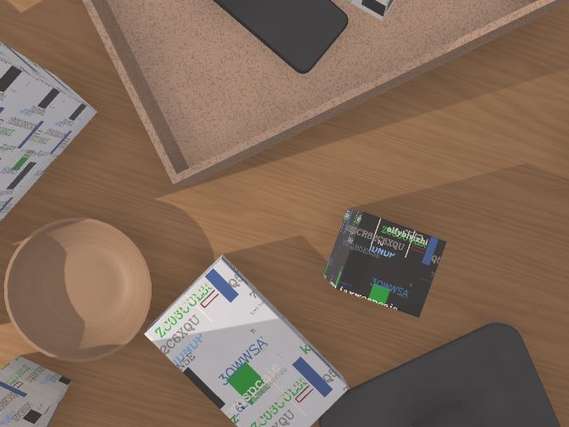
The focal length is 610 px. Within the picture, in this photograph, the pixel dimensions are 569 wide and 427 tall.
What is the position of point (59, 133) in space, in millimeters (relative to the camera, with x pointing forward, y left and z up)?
(528, 196, 70)

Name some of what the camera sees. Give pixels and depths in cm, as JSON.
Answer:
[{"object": "bowl", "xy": [77, 290], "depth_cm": 57.9}, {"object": "box", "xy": [245, 352], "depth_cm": 55.6}]

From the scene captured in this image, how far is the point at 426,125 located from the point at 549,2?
18.7cm

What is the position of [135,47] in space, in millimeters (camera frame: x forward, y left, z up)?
(574, 141, 157)

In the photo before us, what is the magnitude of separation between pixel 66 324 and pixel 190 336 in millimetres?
124

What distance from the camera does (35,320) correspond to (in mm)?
563

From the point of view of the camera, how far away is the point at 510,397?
2.000ft

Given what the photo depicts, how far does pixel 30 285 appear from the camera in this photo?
566 mm

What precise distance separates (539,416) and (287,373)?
0.263 metres

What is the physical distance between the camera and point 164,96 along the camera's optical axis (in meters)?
0.578

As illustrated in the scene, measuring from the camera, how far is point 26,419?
47.7 cm

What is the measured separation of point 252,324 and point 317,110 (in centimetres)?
22.3

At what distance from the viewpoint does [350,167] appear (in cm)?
59.8

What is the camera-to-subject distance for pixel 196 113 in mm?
581

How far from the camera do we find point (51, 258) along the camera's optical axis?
0.573m
